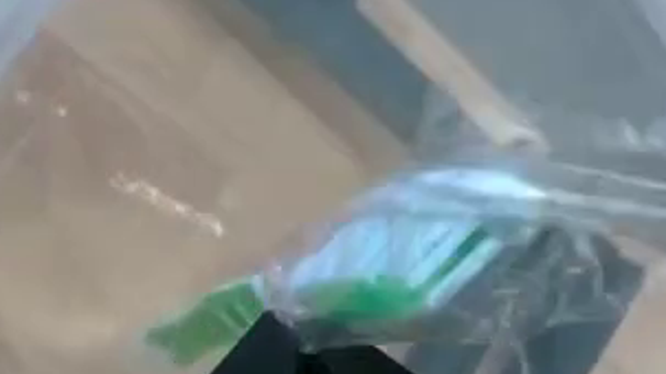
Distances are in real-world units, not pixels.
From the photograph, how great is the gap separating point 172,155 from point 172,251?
1.42 inches

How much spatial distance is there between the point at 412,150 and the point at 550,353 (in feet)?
0.443

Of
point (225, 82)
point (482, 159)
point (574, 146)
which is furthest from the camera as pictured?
point (574, 146)

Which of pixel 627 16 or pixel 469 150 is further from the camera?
pixel 627 16

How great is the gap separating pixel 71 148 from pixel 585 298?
26.3 centimetres

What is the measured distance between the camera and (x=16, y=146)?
0.229m

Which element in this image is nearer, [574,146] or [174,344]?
[174,344]

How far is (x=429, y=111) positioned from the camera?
0.311m

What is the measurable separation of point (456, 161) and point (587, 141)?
8.2 centimetres

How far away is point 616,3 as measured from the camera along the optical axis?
363 millimetres

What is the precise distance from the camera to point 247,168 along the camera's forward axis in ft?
0.892

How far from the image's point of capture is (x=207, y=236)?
0.268m

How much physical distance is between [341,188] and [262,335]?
0.203 metres

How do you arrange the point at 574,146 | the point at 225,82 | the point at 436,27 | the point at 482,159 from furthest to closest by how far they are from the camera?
the point at 574,146 > the point at 482,159 > the point at 436,27 > the point at 225,82

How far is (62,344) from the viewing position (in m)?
0.245

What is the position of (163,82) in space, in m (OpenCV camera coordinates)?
(-0.060, -0.037, 0.251)

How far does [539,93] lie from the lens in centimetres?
34.4

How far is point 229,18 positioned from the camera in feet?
0.852

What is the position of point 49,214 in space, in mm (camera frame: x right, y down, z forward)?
(-98, 9, 238)

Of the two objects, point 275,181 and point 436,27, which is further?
point 436,27

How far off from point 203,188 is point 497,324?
16.4cm

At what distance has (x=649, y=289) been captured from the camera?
39.6cm

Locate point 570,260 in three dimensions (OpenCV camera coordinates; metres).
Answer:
(0.115, 0.037, 0.365)
